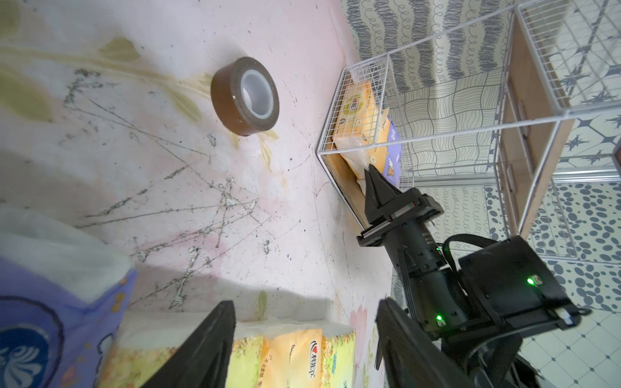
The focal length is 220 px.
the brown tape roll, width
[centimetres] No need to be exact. 6 cm
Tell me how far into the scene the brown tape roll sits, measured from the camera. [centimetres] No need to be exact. 19 cm
